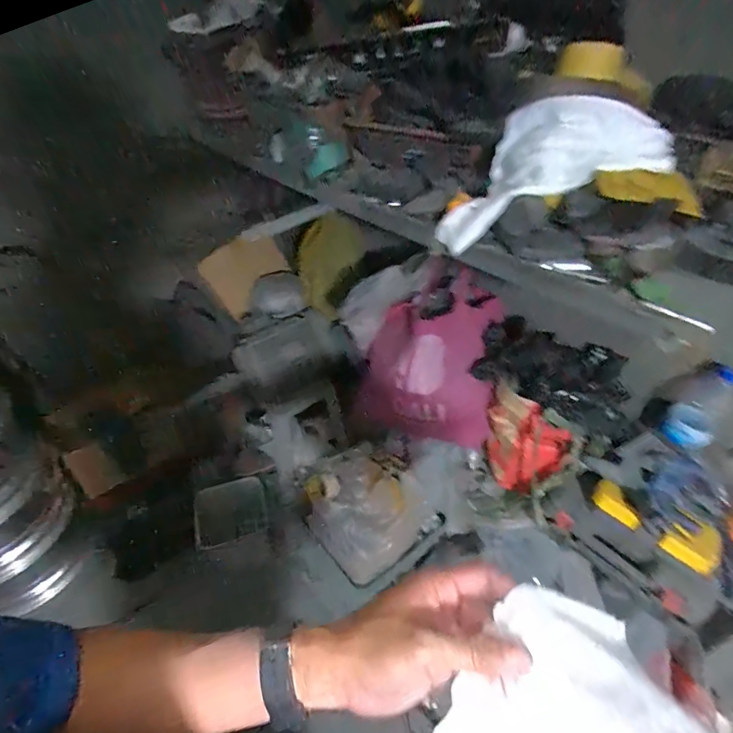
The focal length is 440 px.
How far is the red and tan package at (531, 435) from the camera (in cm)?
92.7
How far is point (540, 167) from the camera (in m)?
0.514
